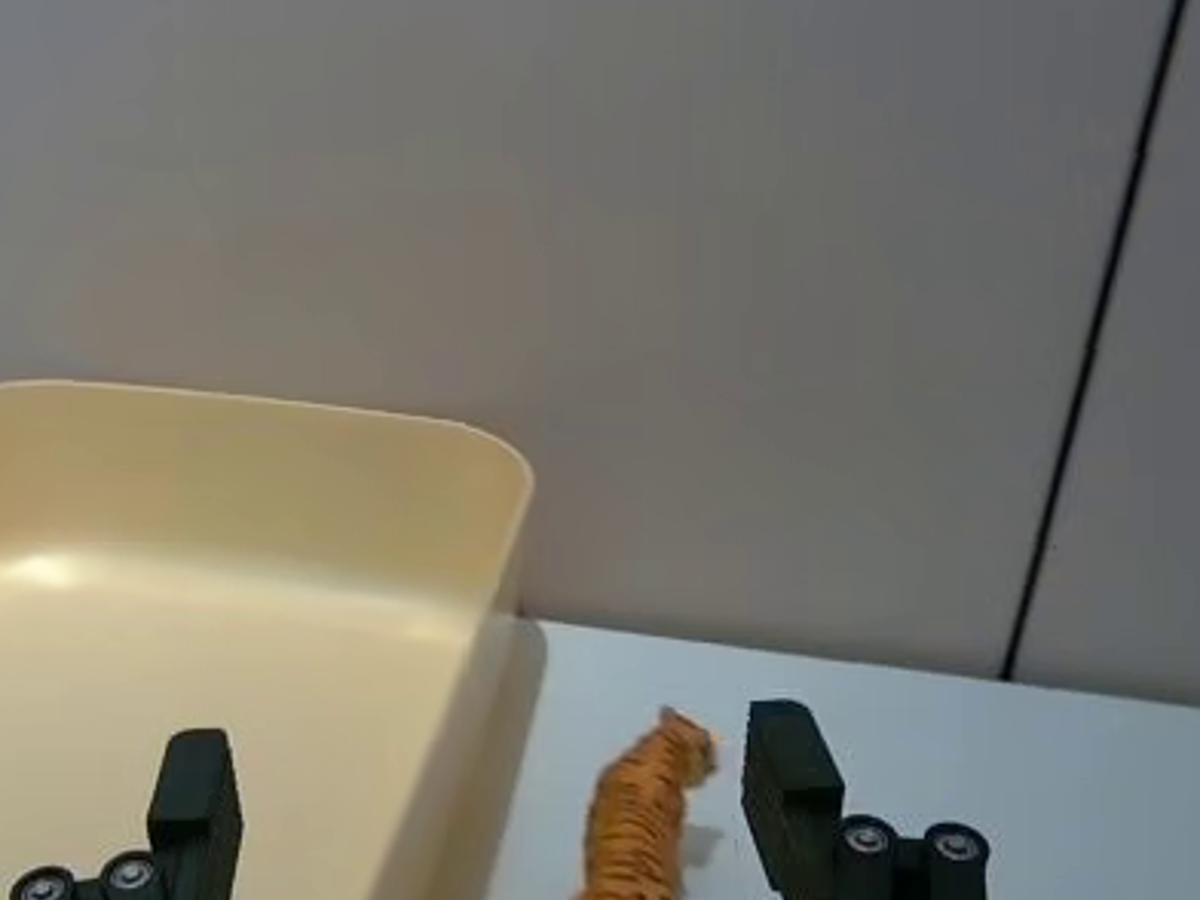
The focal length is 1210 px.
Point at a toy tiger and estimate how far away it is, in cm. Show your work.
Location: (632, 849)
Endpoints: (587, 843), (680, 860)
Span in the image = sqrt((680 - 587)^2 + (860 - 843)^2) = 95 px
True span: about 2.4 cm
Depth = focal length * true span / span in the image = 1210 * 2.4 / 95 = 30.6 cm
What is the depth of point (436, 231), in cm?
42.0
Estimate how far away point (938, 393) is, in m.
0.40
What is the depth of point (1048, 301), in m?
0.38
